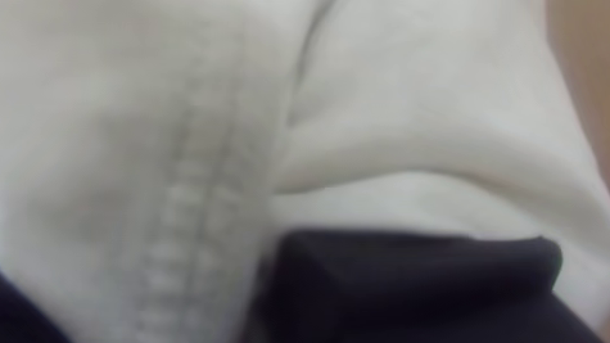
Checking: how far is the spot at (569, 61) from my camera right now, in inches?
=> 9.0 inches
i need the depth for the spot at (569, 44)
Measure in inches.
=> 9.0 inches
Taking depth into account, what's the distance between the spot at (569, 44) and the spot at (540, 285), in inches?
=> 9.3 inches
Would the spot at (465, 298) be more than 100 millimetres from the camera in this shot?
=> no
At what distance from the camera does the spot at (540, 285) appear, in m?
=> 0.053 metres
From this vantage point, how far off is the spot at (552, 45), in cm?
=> 23.5 centimetres
